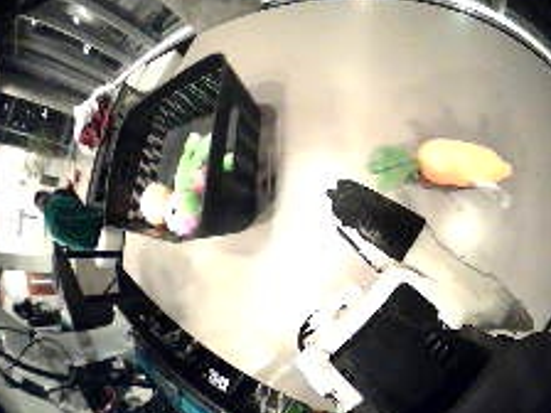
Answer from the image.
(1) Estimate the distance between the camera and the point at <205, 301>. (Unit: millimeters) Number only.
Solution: 355
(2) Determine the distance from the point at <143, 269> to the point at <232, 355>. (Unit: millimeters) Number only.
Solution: 365
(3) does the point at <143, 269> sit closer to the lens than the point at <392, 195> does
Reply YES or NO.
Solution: NO
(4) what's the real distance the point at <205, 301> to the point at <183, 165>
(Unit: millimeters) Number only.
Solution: 282
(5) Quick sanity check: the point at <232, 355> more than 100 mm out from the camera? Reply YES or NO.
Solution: YES
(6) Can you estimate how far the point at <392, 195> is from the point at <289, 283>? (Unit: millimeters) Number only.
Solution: 208
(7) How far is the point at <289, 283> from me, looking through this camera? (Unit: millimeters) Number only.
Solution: 285
